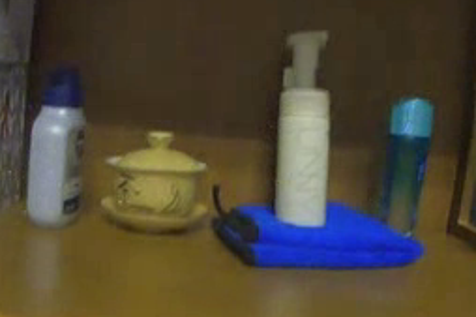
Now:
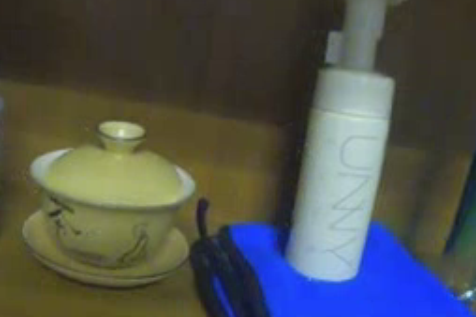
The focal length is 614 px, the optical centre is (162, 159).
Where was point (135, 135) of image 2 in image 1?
[169, 138]
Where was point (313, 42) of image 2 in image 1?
[278, 79]
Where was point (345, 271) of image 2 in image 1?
[314, 220]
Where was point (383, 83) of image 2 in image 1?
[321, 95]
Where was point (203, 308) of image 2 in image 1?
[219, 240]
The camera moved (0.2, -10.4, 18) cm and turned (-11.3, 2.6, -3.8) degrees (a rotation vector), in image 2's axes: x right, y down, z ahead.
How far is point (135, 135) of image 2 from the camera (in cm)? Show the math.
Match in image 1: (169, 138)
Lens distortion: small
With the camera's turn undone = (169, 138) rotated by (11.3, -2.6, 3.8) degrees = (146, 14)
Shift in y = 14 - 135 = -121 px
Pixels from centre = 14 - 159 = -145 px
Depth = (focal length · move down - pixels from centre · move ahead) / shift = (614 · (-10.4) - (-145) · 18) / (-121) = (-6385.6 - (-2610)) / (-121) = -3775.6 / (-121) = 31.2 cm
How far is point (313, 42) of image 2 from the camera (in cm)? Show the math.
Match in image 1: (278, 79)
Lens distortion: too large to triangulate
Estimated depth ≈ 36.8 cm
